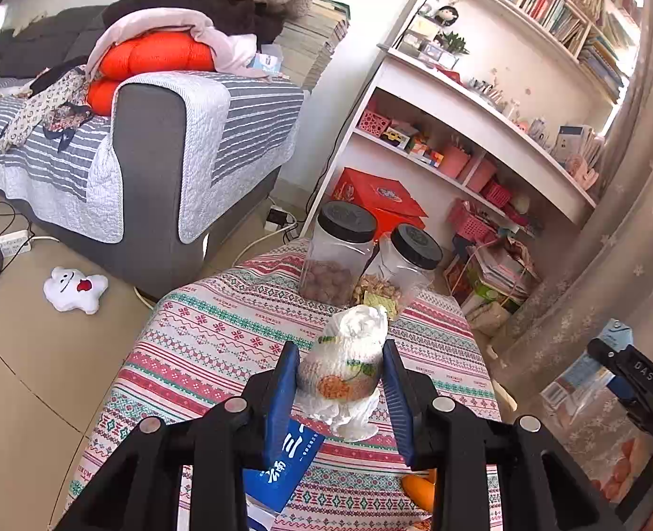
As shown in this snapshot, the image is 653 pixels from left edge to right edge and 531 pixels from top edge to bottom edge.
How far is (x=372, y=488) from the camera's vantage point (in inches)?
10.94

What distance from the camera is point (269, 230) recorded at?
1.06 metres

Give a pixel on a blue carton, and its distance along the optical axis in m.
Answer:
(284, 467), 0.234 m

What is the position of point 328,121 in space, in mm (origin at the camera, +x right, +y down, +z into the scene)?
(5, -600, 1111)

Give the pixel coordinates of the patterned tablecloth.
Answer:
(213, 344)

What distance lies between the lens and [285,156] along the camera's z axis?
102.5 cm

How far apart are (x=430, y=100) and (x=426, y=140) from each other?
37.6 centimetres

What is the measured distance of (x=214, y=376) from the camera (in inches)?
12.74

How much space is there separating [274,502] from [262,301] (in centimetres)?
31.6

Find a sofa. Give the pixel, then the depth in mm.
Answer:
(156,155), 404 mm

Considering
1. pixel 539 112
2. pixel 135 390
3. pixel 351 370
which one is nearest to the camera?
pixel 351 370

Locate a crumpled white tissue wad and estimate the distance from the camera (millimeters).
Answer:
(346, 368), 109 millimeters

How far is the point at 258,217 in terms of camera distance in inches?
43.43

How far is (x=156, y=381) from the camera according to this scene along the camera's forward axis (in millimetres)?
281

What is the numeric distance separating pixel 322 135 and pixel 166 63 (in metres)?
0.80

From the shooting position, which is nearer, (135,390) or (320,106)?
(135,390)

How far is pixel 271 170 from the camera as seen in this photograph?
3.122ft

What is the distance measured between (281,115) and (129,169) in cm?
47.9

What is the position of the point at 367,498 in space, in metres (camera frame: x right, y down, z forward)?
(0.046, 0.278, 0.265)

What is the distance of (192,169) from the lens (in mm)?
435

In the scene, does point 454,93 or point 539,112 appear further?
point 539,112
